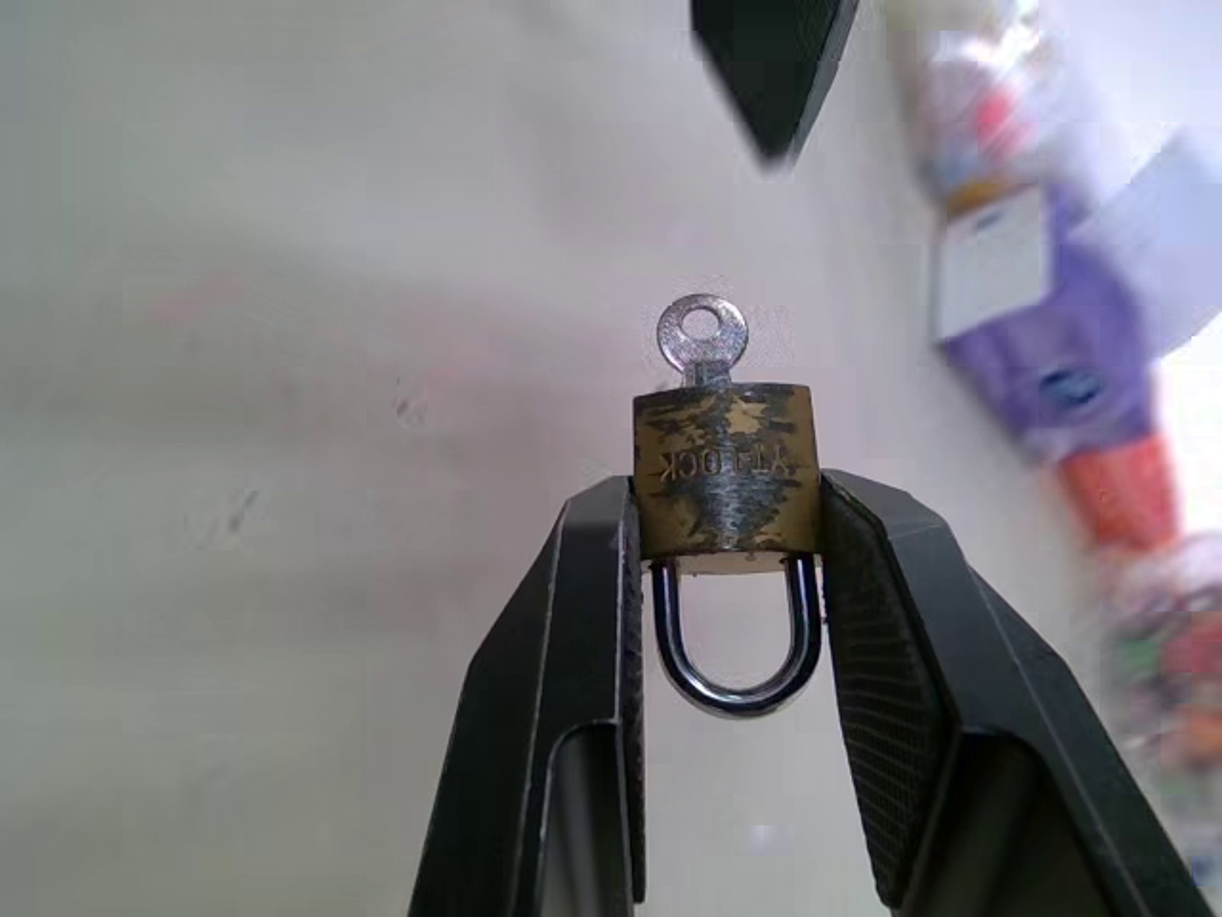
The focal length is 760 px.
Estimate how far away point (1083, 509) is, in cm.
43.2
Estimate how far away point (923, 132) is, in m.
0.410
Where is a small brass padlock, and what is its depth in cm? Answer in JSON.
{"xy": [724, 493], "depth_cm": 9.2}
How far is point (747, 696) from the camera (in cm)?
8.8
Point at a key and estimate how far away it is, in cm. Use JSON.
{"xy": [697, 342], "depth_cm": 10.5}
